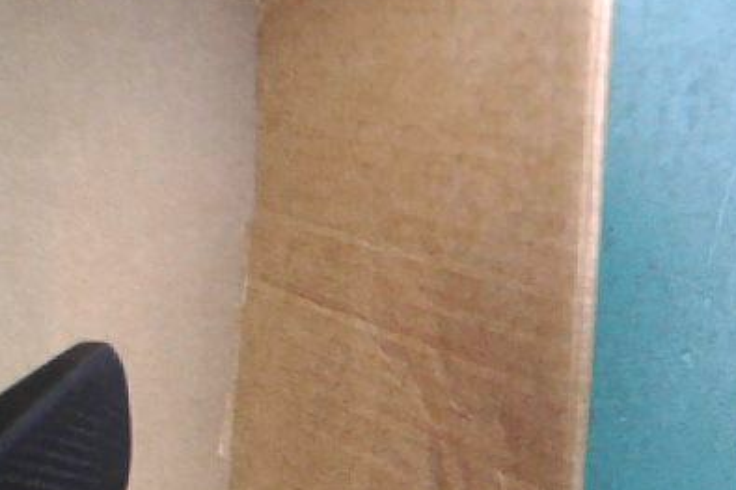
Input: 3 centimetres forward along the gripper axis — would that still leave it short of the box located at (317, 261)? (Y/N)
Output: Y.
